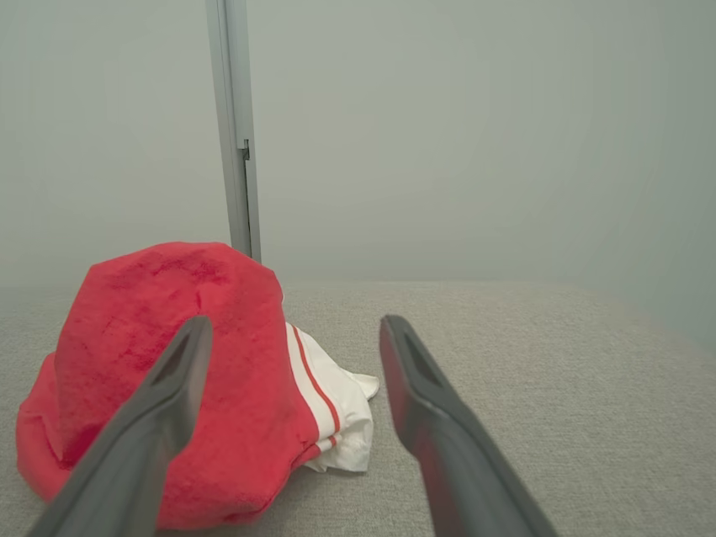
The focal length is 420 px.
Which is farther away in this picture, the point at 518,355 or the point at 239,16?
=> It's the point at 239,16.
Is the point at 363,194 more remote from the camera than the point at 250,427? True or false?
=> True
How far does the camera sit from the point at 714,505?
=> That's 245mm.
What is the distance between the camera and the point at 173,61?
=> Estimated at 669mm.
Quick check: how far is the point at 714,505 from the point at 239,16?
=> Close to 769mm.
camera to the point at 167,422 distance pls
=> Depth: 71mm.
